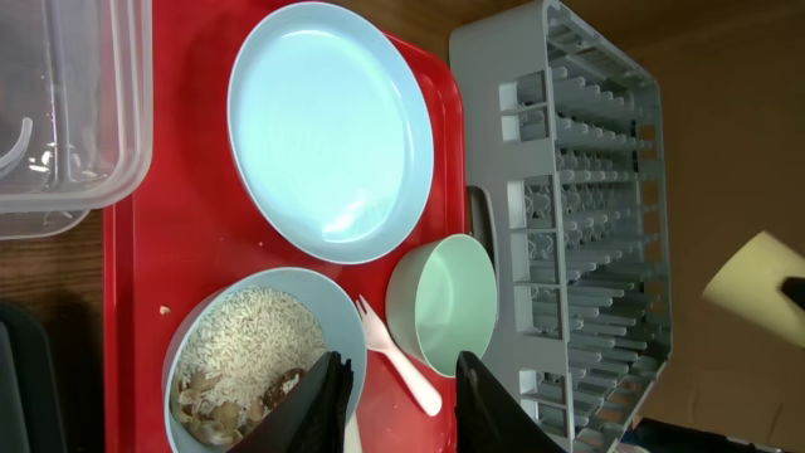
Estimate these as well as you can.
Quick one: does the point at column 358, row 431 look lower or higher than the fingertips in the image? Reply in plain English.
The point at column 358, row 431 is lower in the image.

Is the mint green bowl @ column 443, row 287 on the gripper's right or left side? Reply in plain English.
Should be right.

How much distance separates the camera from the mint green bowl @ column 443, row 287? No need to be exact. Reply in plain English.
It's about 397 millimetres away.

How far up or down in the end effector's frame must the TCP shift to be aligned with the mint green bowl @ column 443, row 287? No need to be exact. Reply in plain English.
Move 154 millimetres down.

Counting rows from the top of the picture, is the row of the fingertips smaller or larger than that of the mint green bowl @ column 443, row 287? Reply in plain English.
The row number is larger for the fingertips.

